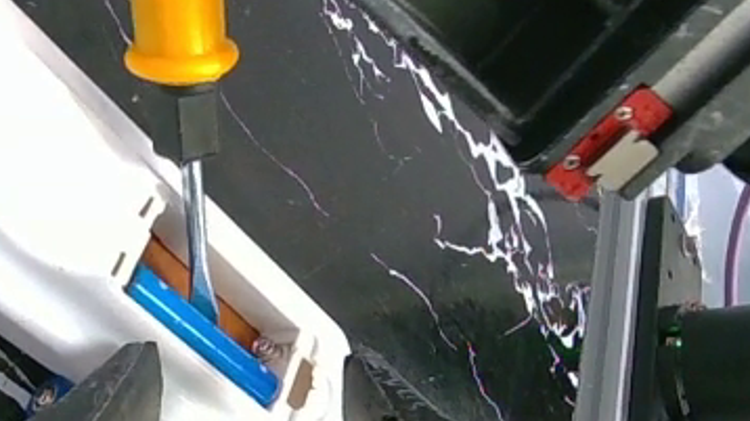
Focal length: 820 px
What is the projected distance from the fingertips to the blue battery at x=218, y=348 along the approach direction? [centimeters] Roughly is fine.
1 centimeter
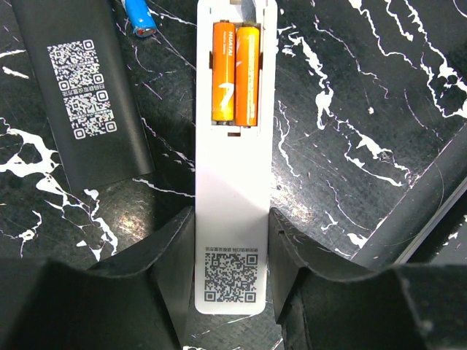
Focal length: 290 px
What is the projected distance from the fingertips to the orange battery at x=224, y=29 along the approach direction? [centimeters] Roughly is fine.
5 centimeters
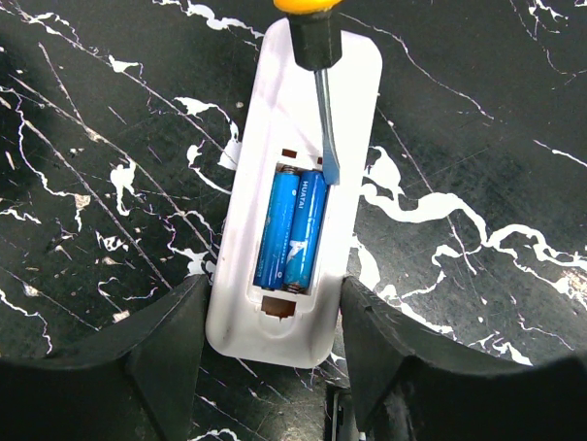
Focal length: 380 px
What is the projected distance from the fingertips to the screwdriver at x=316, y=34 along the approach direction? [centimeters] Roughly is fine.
2 centimeters
